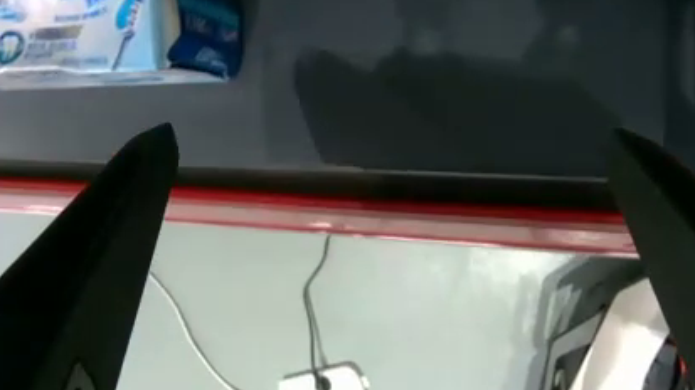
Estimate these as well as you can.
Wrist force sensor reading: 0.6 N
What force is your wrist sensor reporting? 0.6 N
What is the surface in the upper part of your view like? It is a smooth, dark grey surface with a red edge.
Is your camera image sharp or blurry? Blurry
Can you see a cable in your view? Yes
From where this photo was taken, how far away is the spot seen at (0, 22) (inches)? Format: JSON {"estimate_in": 6.6}
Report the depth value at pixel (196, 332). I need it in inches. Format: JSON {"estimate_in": 49.0}
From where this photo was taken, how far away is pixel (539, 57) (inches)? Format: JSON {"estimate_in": 6.0}
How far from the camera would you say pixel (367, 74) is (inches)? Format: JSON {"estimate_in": 6.7}
